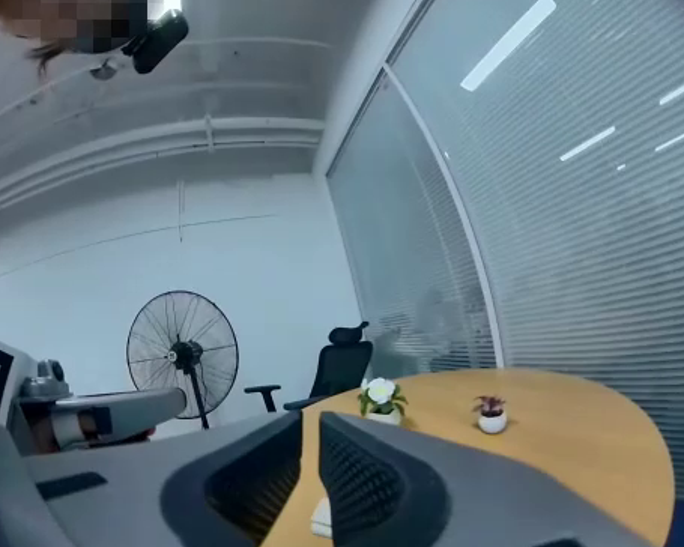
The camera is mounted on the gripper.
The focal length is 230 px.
- camera depth of the point at (163,131): 1.3 m.
- the point at (453,421) or the point at (209,421) nearer camera: The point at (453,421).
- estimated depth of the point at (175,253): 1.6 m.
- estimated 3D distance, the point at (137,139) to the point at (175,253): 1.0 m.
- the point at (522,304) z-depth: 0.7 m.
- Euclidean distance the point at (209,421) to the point at (163,131): 2.3 m.
- Euclidean distance the point at (453,421) to the point at (522,304): 0.5 m.
